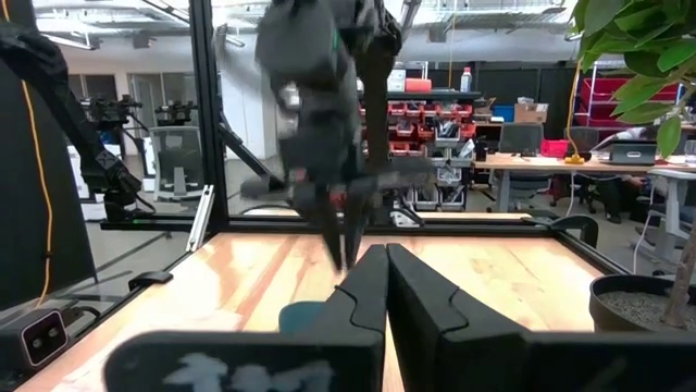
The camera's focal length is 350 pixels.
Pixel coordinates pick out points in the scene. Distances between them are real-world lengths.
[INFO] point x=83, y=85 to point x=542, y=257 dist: 5.733 metres
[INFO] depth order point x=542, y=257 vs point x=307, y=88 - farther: Point x=542, y=257
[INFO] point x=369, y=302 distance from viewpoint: 0.068 metres
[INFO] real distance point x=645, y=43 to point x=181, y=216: 0.850 metres
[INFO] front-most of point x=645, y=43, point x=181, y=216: Point x=645, y=43
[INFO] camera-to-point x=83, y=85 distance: 4.579 metres
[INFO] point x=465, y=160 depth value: 2.284 metres
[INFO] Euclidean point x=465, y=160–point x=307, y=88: 2.156 metres
